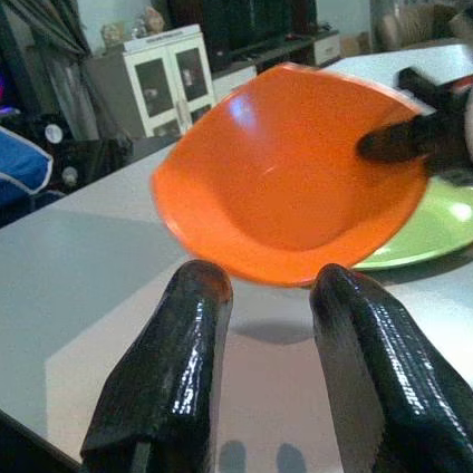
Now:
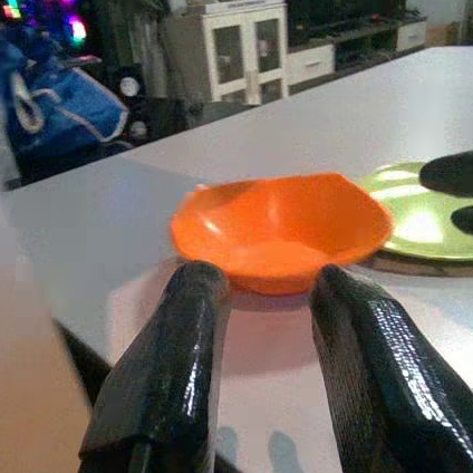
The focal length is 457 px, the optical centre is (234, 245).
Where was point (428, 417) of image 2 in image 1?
on the gripper
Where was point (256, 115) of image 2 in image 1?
hidden
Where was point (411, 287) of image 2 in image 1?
hidden
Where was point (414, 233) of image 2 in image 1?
hidden
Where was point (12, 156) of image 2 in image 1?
out of view
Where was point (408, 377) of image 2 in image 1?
on the gripper
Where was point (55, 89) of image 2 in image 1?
out of view
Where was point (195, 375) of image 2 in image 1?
on the gripper
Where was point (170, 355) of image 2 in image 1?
on the gripper
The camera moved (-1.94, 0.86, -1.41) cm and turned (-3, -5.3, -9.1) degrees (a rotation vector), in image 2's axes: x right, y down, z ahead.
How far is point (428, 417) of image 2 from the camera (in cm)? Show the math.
In image 1: it moves with the camera, so can't triangulate
Depth by eye ≈ 5.7 cm
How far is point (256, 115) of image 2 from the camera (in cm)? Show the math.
In image 1: hidden, so can't triangulate
Depth by eye ≈ 89.8 cm
